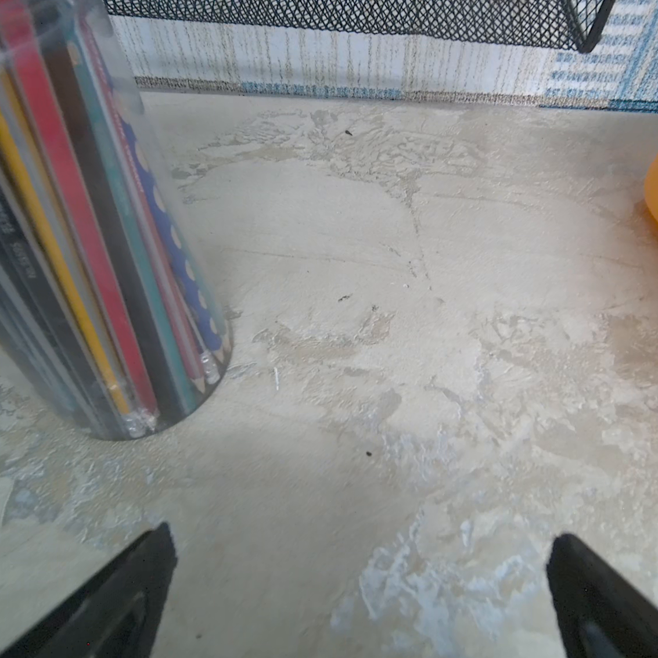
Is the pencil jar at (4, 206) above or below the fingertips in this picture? Above
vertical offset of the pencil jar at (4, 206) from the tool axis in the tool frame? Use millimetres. Up: 71 mm
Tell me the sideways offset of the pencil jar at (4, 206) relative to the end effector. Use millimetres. Left: 88 mm
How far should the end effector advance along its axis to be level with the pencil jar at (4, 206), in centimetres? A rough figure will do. 4 cm
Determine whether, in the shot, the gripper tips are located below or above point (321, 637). Above
